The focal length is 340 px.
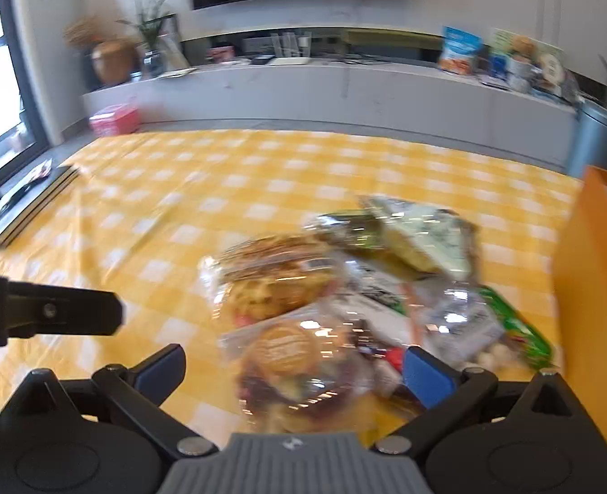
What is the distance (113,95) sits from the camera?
7.089ft

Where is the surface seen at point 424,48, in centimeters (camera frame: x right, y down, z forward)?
(65.6, -108.5, 154.0)

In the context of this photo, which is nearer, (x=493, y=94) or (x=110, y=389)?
(x=110, y=389)

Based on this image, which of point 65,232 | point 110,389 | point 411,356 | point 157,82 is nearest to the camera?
point 110,389

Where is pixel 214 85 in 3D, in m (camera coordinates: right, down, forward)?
(-0.525, -0.972, 1.836)

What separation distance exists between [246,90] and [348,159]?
1.584 metres

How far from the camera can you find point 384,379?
199 millimetres

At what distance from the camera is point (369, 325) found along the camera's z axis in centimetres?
23.4

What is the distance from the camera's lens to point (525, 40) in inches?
48.45

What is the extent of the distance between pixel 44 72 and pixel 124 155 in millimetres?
2803

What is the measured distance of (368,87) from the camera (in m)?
1.540

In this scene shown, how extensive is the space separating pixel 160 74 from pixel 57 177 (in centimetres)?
196.7

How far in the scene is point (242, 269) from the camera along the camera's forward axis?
0.847ft

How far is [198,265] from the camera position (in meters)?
0.316

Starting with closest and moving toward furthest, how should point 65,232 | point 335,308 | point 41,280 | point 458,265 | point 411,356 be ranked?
point 411,356 < point 458,265 < point 335,308 < point 41,280 < point 65,232

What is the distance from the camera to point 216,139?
555 millimetres

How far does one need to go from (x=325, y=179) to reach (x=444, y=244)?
22.8 centimetres

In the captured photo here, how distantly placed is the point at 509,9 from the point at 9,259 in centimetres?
211.1

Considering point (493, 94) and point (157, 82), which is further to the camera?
point (157, 82)

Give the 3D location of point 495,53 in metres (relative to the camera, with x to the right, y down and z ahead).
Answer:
(0.998, -1.024, 1.358)

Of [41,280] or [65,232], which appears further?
[65,232]

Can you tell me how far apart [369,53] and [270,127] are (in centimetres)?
71.0

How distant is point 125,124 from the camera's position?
6.958 feet
